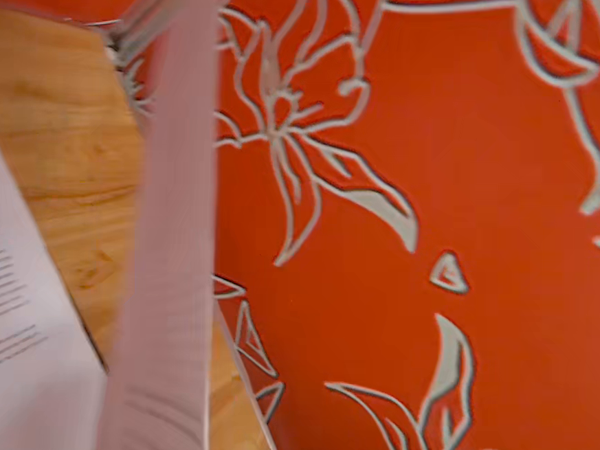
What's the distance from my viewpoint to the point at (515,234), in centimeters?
52

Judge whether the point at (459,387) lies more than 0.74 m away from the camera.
no

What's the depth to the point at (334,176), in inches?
23

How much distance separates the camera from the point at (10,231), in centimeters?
35

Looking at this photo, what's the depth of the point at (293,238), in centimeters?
61

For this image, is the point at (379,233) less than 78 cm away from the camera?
yes

